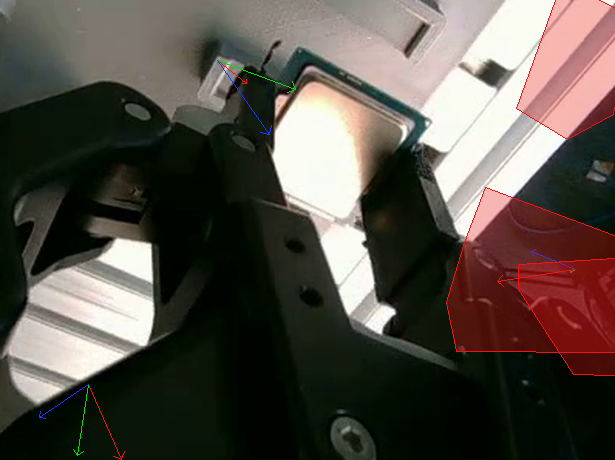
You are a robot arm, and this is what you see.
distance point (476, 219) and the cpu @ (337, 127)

About 13.6 cm

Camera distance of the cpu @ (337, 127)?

About 14.2 cm

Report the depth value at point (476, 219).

About 26.0 cm

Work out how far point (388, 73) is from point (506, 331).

About 13.5 cm

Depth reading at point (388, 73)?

About 21.3 cm

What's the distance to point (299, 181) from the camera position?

About 15.0 cm

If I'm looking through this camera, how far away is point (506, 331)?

About 9.8 cm

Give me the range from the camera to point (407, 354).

About 8.9 cm

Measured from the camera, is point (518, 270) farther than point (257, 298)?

Yes

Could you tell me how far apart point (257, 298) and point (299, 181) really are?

About 7.4 cm

